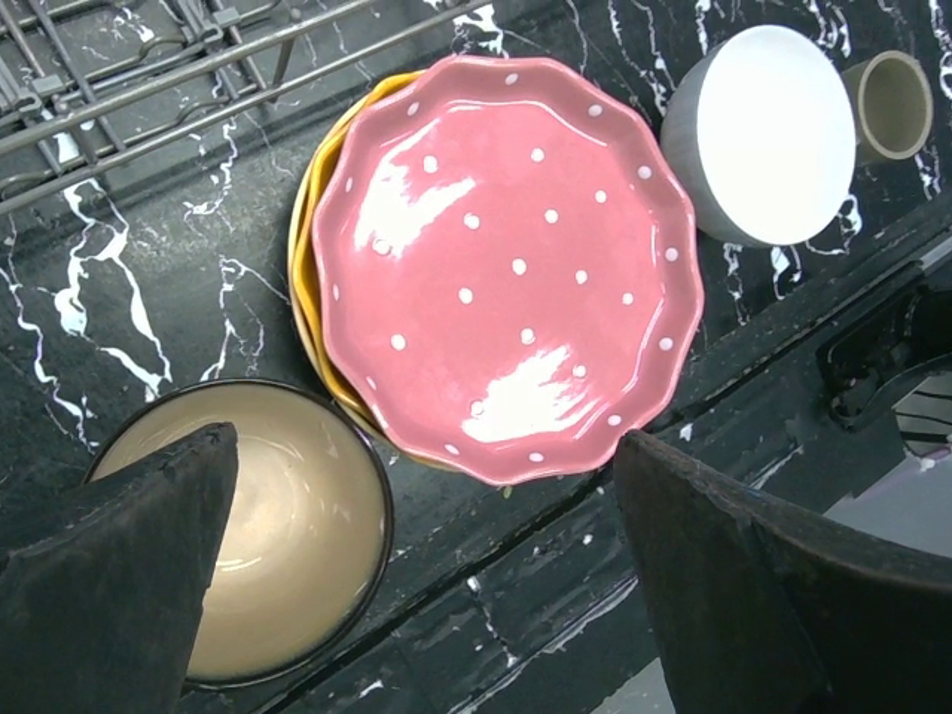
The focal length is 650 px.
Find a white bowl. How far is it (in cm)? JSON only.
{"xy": [757, 137], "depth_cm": 34.2}
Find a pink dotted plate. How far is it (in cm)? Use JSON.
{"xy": [503, 219], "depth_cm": 30.6}
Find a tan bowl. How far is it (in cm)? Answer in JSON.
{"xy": [307, 542], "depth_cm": 29.5}
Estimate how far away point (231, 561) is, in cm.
29.3
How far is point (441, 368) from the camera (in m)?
0.29
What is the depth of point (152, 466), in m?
0.11
